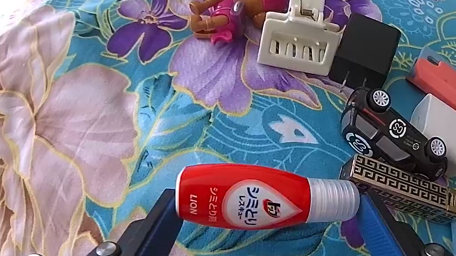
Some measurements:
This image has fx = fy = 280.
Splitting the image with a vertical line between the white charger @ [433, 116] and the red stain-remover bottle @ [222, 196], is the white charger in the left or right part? Right.
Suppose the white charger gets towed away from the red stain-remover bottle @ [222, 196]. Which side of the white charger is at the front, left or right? Right.
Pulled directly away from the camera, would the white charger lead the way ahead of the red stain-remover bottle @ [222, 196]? Yes.
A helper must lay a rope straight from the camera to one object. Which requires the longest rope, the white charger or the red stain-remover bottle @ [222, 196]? The white charger.
